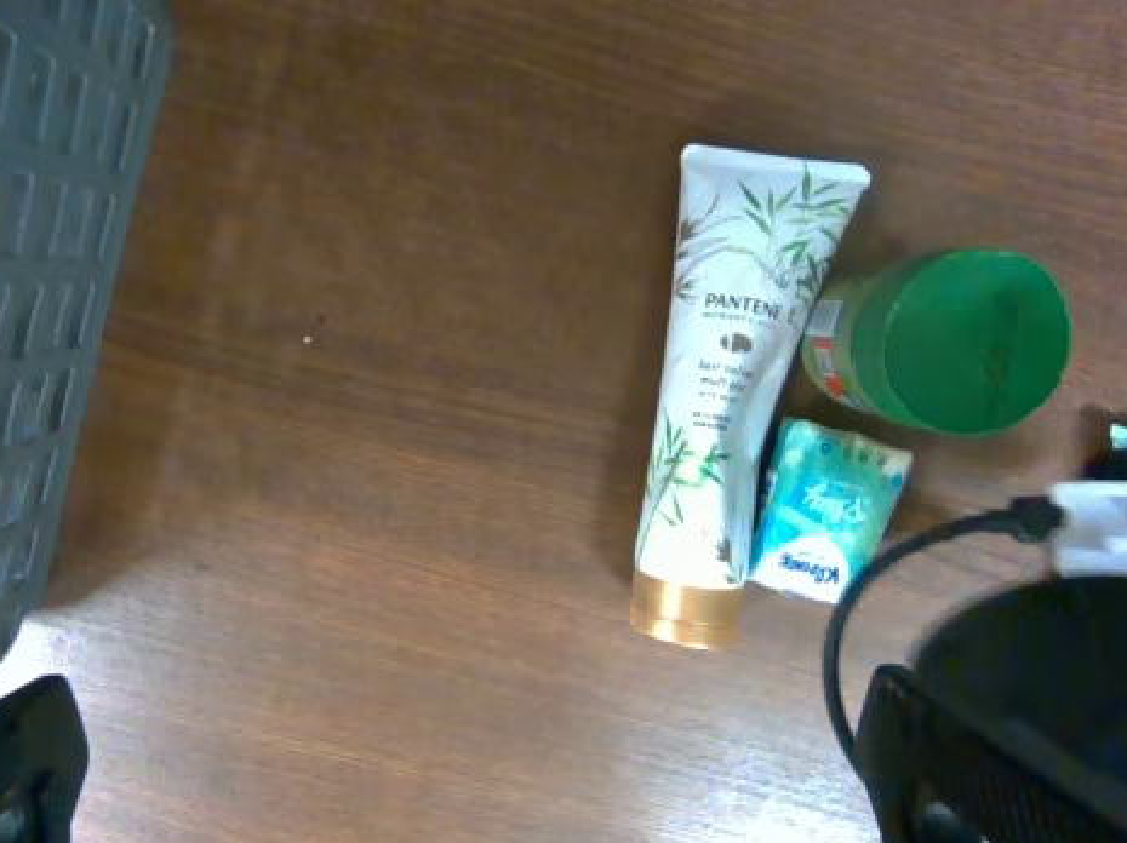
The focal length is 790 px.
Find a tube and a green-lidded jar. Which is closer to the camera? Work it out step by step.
Tube: at (769, 204), depth ≈ 32.6 cm
Green-lidded jar: at (941, 335), depth ≈ 27.3 cm
Depths: 27.3 < 32.6
Closer to the camera: green-lidded jar
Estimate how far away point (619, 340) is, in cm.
36.2
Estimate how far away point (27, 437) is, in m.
0.32
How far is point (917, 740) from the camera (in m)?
0.08
